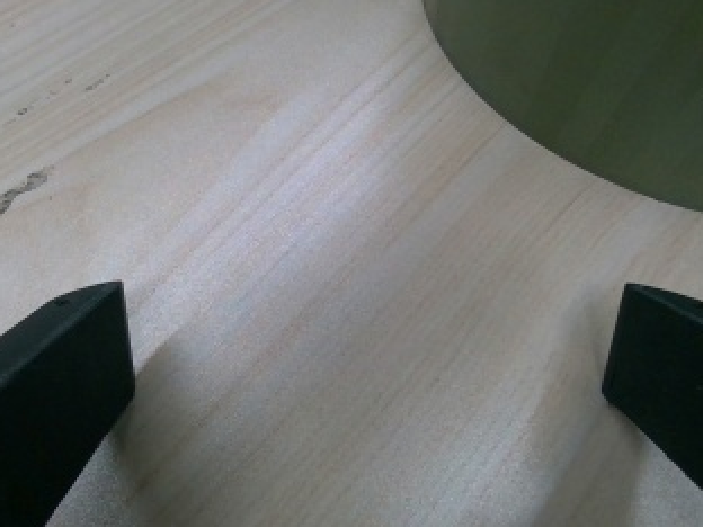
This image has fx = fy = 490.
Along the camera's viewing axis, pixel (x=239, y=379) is 10 centimetres out.
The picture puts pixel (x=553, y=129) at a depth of 12 centimetres.
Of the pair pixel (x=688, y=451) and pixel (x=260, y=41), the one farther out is pixel (x=260, y=41).
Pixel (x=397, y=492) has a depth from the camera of 9 centimetres.
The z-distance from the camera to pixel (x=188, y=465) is 9 centimetres.
